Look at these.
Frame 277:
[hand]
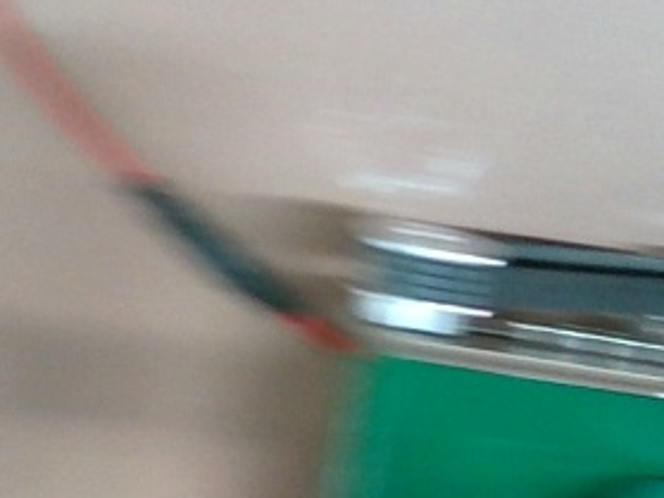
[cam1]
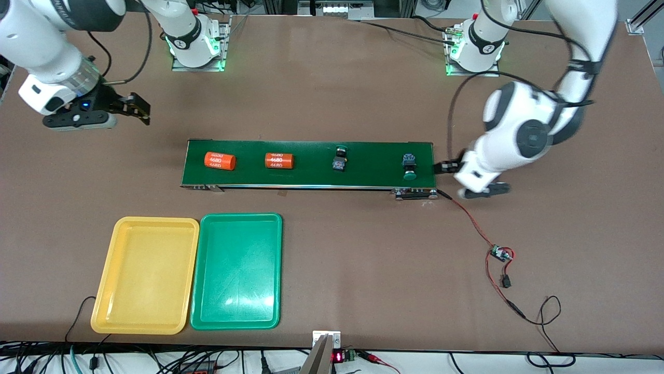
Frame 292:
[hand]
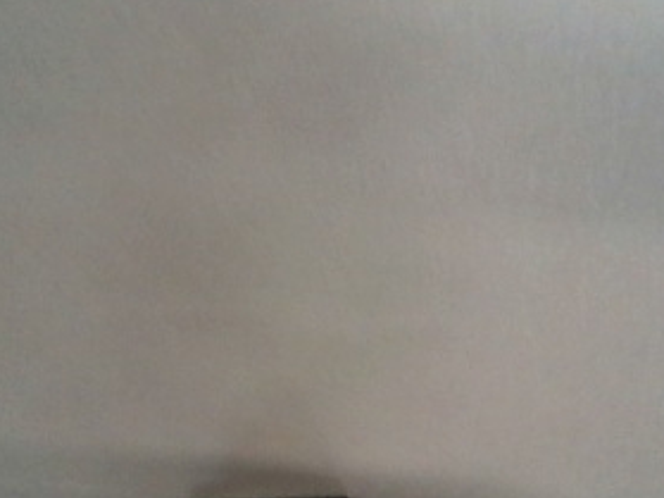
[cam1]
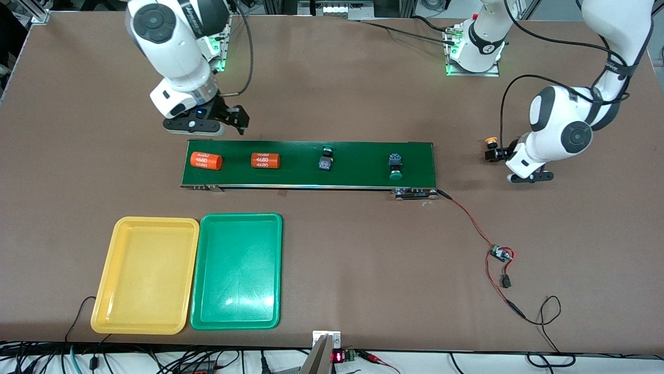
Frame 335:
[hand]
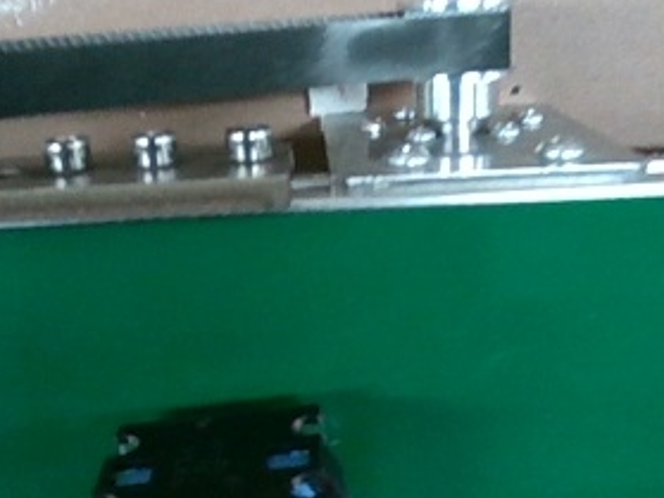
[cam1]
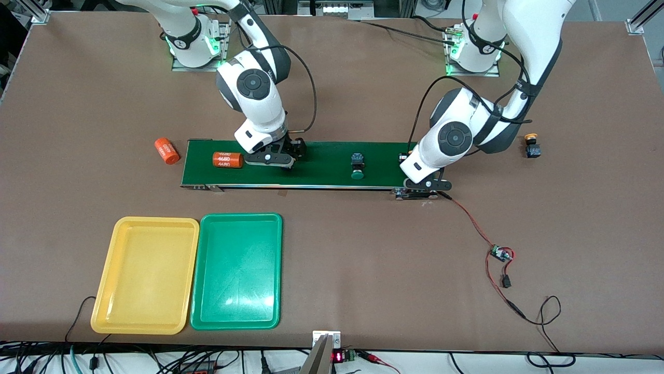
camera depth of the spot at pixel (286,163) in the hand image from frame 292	6 in
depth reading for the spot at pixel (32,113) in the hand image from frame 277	10 in
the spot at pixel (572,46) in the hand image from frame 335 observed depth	8 in
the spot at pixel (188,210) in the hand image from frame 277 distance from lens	11 in
